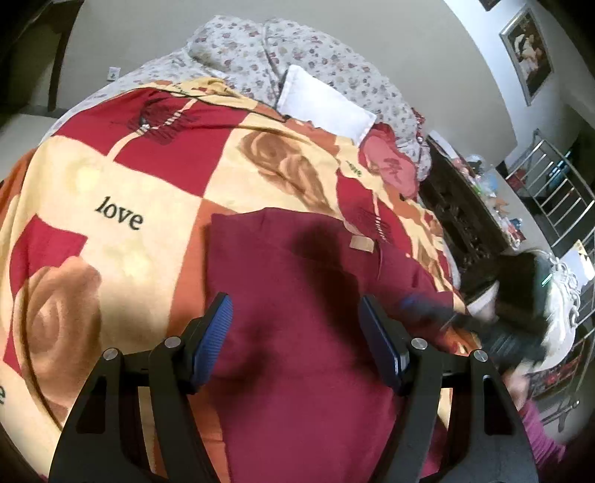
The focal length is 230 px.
(1) Please report the distance between the lens and the point at (203,359). [inches]
Solution: 2.8 inches
(2) Of the two, the point at (456,109) and the point at (131,228), which one is farther back?
Solution: the point at (456,109)
(3) Is the point at (427,204) nearer than 26 inches to the camera or not?
Solution: no
(4) closer to camera: the point at (282,96) or the point at (288,393)?
Solution: the point at (288,393)
